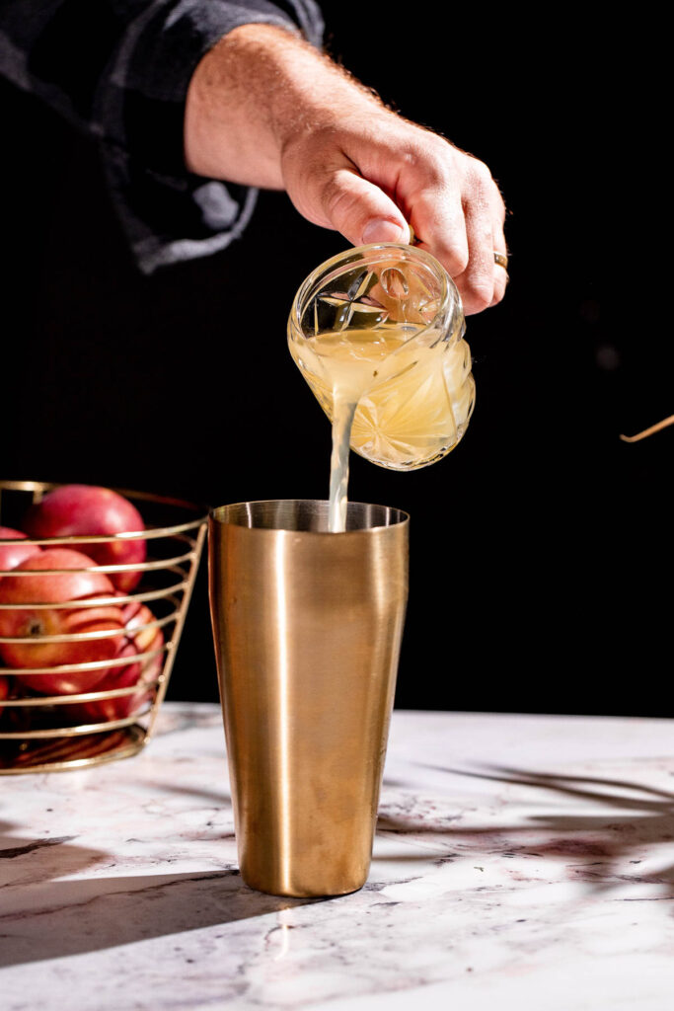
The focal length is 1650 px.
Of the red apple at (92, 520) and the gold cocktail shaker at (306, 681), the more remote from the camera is the red apple.
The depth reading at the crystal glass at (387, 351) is 75.1 cm.
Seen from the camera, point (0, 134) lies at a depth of 128.1 cm.
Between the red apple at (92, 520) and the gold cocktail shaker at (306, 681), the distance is 28.4 cm.
